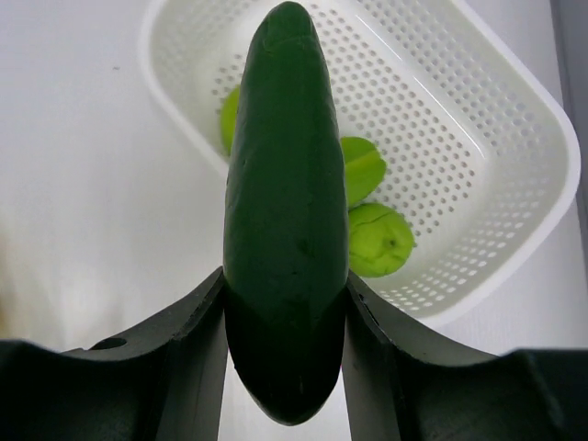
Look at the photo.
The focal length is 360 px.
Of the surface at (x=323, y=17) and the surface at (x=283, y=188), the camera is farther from the surface at (x=323, y=17).
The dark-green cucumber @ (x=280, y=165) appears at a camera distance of 10.9 centimeters.
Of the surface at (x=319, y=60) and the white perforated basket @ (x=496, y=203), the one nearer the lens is the surface at (x=319, y=60).
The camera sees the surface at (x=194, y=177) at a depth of 36.2 centimeters.
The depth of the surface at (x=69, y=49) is 36.5 centimeters.
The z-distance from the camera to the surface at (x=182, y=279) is 35.6 centimeters.
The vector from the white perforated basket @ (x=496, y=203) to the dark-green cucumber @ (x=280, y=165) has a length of 31.8 centimeters.
